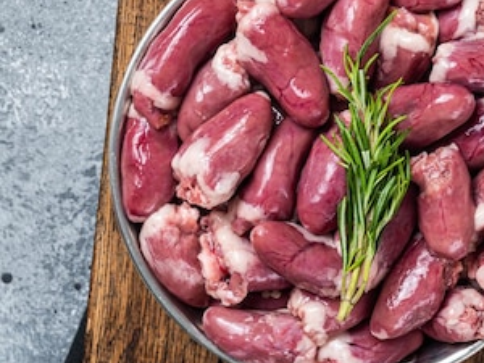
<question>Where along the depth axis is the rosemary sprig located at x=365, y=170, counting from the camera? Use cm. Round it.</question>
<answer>approximately 66 cm</answer>
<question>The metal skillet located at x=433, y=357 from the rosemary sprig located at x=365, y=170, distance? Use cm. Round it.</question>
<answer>approximately 9 cm</answer>
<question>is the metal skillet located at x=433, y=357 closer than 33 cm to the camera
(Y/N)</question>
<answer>N</answer>
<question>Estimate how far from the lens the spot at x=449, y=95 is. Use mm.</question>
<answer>approximately 668 mm</answer>
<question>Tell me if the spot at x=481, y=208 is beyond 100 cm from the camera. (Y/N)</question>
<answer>N</answer>
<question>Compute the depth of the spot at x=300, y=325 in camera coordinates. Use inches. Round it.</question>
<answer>approximately 27 in</answer>
